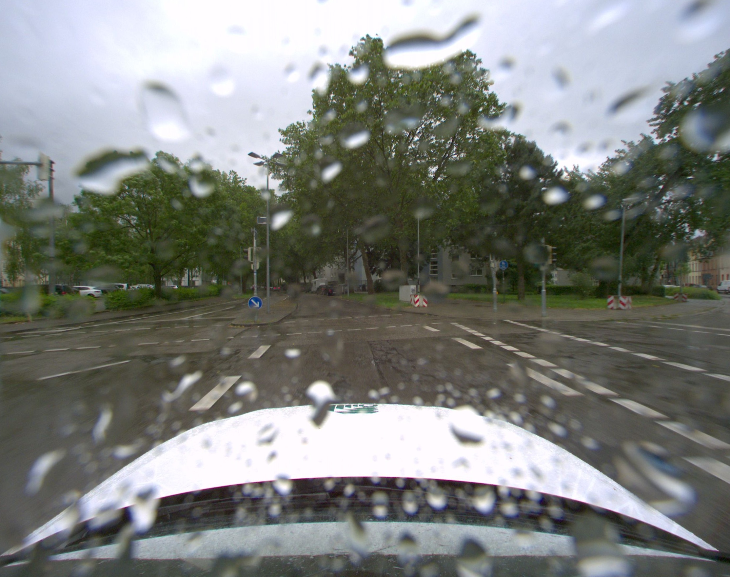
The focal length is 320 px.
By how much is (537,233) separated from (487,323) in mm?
9594

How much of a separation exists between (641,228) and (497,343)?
33283 millimetres

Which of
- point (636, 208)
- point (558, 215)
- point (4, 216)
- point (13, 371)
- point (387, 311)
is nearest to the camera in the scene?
point (13, 371)

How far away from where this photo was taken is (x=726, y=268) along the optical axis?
228ft

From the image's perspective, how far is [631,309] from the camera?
18.0m

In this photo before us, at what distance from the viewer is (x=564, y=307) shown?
18.3 meters

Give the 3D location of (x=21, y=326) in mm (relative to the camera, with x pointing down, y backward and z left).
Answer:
(1588, -12655, 14552)

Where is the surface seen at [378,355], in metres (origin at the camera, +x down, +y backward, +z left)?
(1.43, -6.92, -0.27)

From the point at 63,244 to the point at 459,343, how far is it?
2679 centimetres

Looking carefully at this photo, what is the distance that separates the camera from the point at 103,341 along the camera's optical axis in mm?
9127

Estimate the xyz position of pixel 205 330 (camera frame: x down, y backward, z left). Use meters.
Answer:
(1.51, -11.22, 5.81)

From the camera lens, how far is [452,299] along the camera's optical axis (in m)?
27.2

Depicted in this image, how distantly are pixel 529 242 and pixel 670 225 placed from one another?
23857mm

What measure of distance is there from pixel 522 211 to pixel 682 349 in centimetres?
1364

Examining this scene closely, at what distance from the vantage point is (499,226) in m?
23.5

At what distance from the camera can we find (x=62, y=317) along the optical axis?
1579 cm

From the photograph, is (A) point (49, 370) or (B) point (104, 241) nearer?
(A) point (49, 370)

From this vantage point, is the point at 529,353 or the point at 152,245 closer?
the point at 529,353

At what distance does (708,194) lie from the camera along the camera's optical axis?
72.4 ft

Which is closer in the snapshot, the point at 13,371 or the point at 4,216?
the point at 13,371

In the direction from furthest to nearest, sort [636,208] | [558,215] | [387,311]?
1. [636,208]
2. [558,215]
3. [387,311]

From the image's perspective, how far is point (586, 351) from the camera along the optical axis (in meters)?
7.01

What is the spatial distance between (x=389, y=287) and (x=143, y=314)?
3451cm
